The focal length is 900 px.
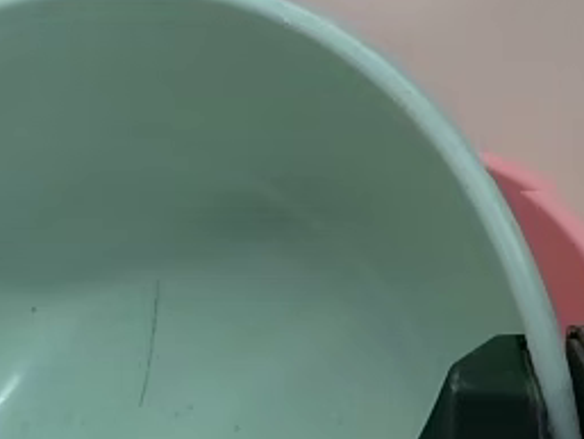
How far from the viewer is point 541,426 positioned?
0.07m

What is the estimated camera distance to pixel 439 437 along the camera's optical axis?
0.07 meters

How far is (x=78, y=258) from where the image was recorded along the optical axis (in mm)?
148

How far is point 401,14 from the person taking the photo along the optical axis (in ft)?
0.95

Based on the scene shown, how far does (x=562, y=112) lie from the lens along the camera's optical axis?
0.785 ft

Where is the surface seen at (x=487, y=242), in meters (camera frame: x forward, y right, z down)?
(0.085, 0.019, 0.002)

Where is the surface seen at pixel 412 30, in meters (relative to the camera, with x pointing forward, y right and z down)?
(0.284, 0.038, -0.059)

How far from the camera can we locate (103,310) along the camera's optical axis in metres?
0.15

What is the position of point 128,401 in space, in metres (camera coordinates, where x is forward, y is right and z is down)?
(0.146, -0.025, 0.029)

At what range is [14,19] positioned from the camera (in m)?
0.12

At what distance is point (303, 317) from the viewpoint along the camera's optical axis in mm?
132

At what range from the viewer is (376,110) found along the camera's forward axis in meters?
0.09

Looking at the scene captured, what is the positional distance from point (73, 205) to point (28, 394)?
0.03m
